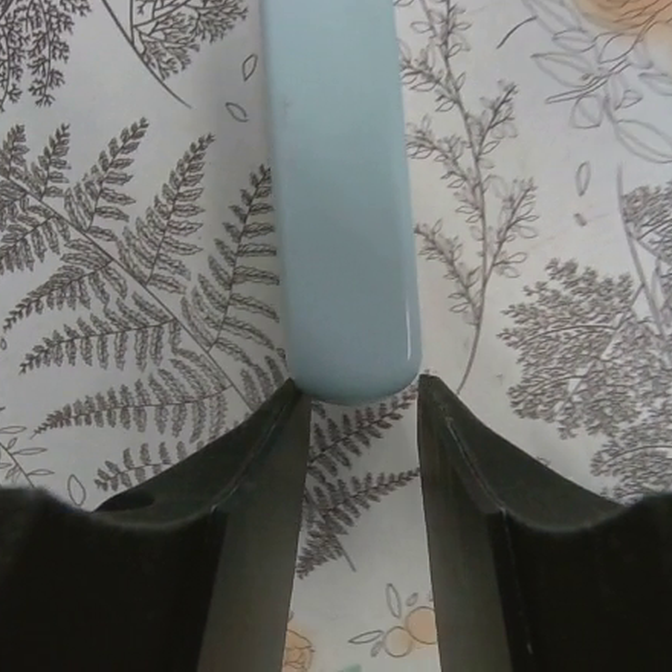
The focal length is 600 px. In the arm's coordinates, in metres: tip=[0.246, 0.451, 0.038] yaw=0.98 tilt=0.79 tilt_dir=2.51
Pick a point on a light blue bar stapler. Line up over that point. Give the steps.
Light blue bar stapler: at (342, 199)
Going straight down, the gripper lands at: (363, 389)
Offset right in the image ~ -0.004 m
Offset up in the image ~ 0.044 m
Image right, in the arm's axes = (cos(yaw), sin(yaw)) = (cos(0.98), sin(0.98)) = (0.557, 0.830)
Image up, in the arm's axes = (-sin(yaw), cos(yaw)) = (-0.830, 0.557)
Move = offset right * image right + offset up * image up = -0.004 * (0.557, 0.830) + 0.044 * (-0.830, 0.557) = (-0.039, 0.021) m
Goal = tip + move = (0.246, 0.451) + (-0.039, 0.021) = (0.207, 0.472) m
Distance to move = sqrt((-0.039)**2 + 0.021**2) = 0.044 m
Lined up to begin with (within 0.02 m)? 0.044 >= 0.02, so no
